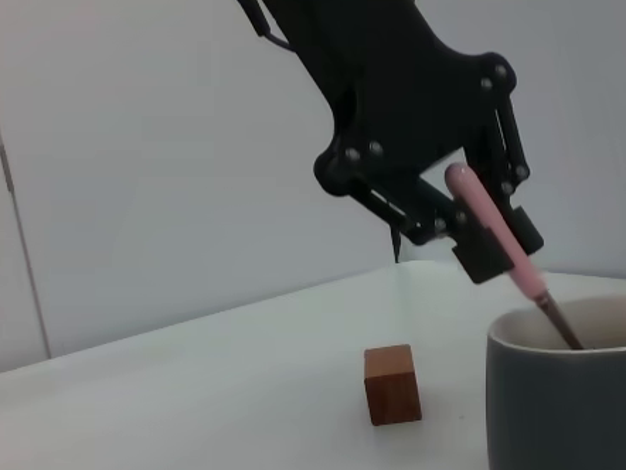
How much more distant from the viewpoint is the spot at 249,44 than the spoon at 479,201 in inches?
About 20.8 in.
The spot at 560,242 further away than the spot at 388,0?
Yes.
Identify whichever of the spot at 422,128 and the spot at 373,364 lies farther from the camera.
The spot at 373,364 is more distant.
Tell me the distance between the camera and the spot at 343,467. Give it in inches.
Roughly 17.7 in from the viewpoint.
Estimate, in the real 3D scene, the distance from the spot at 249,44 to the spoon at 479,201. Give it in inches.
About 22.6 in.
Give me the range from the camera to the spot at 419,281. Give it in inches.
Approximately 34.8 in.
